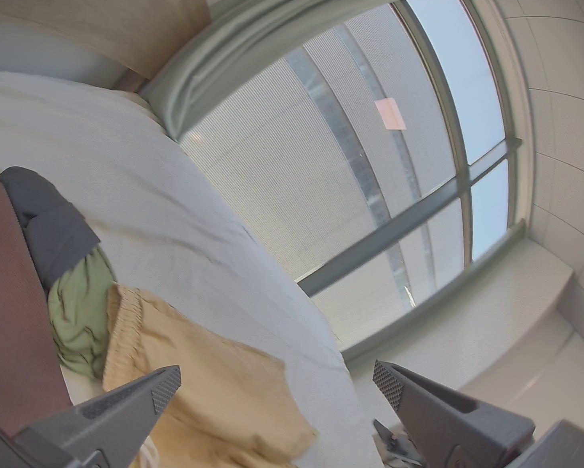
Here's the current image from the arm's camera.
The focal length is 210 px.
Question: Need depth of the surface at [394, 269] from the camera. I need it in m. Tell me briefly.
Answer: Close to 1.63 meters.

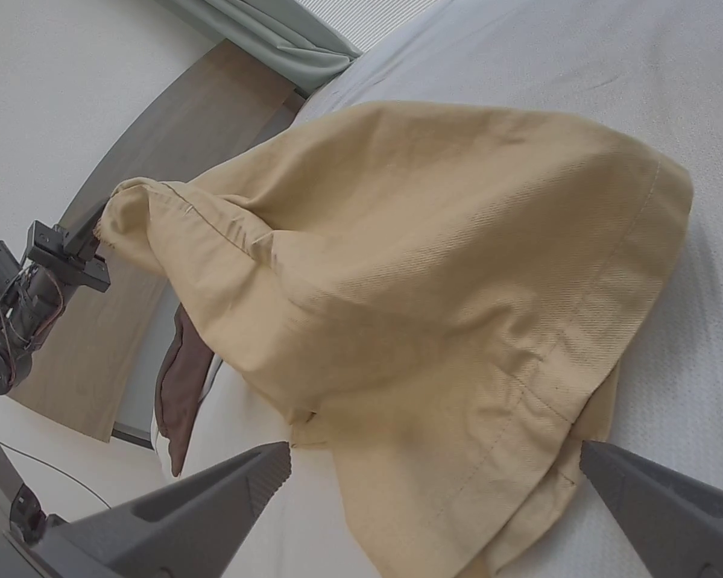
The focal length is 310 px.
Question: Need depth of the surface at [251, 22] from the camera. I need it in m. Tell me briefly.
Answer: Close to 0.98 meters.

